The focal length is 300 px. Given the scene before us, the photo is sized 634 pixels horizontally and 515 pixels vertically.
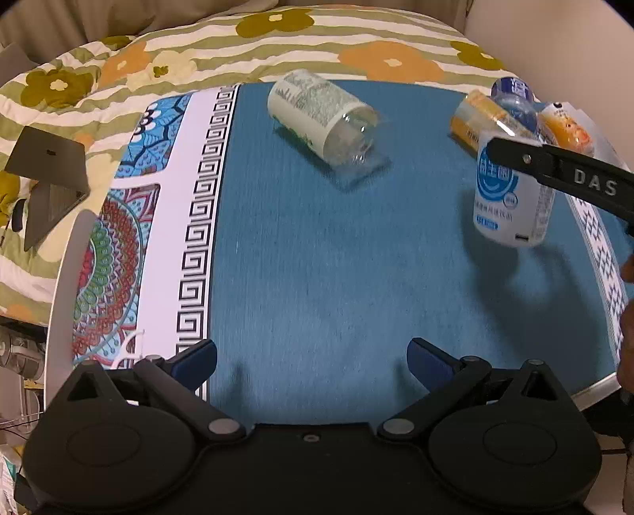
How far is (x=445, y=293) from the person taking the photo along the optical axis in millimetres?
214

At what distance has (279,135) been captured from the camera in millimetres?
276

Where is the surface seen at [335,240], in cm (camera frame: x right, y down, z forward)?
(1.9, -2.7, 23.1)

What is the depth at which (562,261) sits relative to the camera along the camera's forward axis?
22.2 cm

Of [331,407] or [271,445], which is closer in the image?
[271,445]

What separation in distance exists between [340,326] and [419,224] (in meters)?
0.111

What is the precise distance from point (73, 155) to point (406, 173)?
2.511ft

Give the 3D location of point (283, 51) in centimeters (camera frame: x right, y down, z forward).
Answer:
(-8.0, -63.4, 66.3)

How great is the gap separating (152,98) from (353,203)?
71.3cm

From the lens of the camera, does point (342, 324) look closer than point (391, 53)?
Yes

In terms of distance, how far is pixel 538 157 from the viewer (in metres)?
0.102

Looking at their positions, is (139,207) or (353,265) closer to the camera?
(353,265)

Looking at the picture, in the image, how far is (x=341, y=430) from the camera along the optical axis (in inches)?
2.39

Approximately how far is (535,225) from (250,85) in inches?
13.78

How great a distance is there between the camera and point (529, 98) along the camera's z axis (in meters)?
0.236

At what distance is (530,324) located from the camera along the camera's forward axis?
0.658ft

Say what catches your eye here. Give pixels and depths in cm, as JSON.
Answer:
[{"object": "blue cloth", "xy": [317, 258], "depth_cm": 22.5}, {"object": "flowered blanket", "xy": [238, 48], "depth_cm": 69.2}]

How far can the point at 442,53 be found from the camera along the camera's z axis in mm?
687
